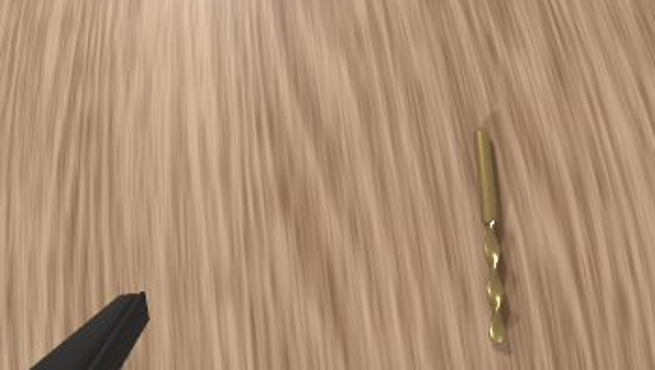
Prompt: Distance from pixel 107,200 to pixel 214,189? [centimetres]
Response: Roughly 4.4 centimetres in a straight line.

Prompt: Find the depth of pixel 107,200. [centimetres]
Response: 20.2 centimetres, roughly.

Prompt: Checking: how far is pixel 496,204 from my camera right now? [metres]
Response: It's about 0.175 metres away.

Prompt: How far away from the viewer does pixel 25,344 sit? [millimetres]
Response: Approximately 194 millimetres.

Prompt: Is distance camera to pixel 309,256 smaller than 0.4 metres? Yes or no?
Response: yes

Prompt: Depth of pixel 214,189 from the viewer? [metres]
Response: Estimated at 0.195 metres.

